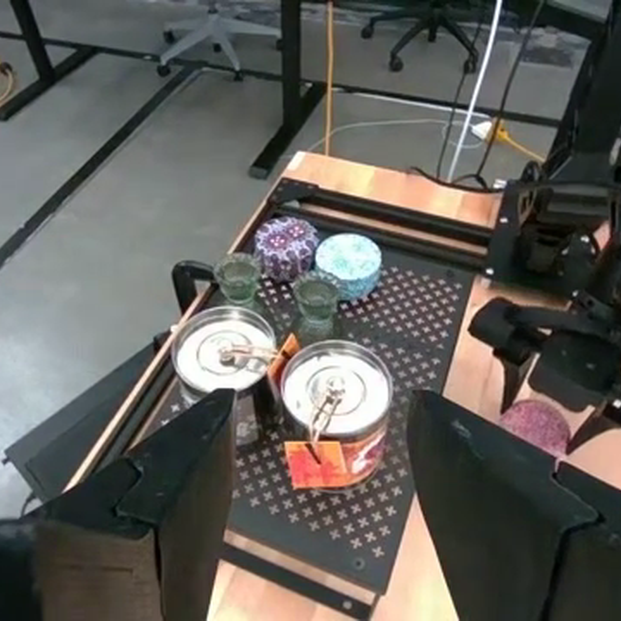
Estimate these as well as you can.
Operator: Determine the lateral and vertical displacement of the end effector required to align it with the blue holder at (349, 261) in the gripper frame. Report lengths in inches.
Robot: It's 2.5 inches right and 3.0 inches down in the gripper's frame.
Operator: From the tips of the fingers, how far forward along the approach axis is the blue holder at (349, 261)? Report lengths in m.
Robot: Something like 0.415 meters.
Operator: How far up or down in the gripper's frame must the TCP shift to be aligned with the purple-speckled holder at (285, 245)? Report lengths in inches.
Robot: Shift 2.6 inches down.
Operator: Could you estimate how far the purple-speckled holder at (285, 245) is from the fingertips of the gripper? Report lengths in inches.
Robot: approx 17.3 inches
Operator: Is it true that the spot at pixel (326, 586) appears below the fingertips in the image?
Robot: Yes.
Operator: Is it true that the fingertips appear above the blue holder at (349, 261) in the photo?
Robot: No.
